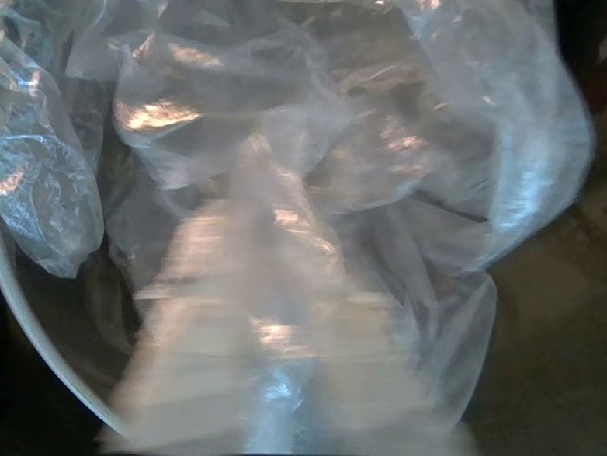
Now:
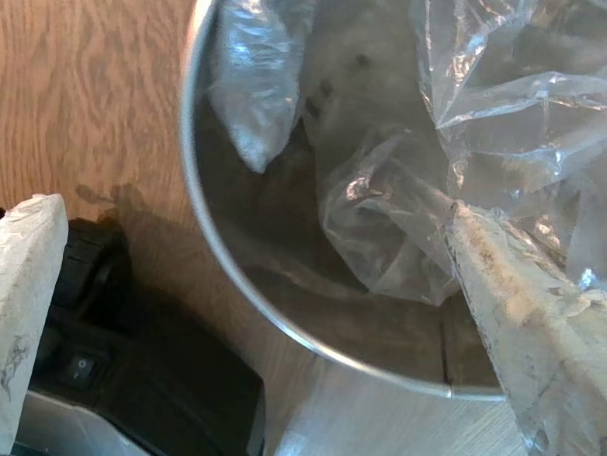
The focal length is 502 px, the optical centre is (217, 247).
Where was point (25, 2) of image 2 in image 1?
out of view
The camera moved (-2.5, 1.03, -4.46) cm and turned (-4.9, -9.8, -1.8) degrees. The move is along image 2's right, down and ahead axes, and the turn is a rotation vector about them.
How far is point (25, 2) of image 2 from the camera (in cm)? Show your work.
Match in image 1: out of view, so can't triangulate
Depth ≈ 48.2 cm
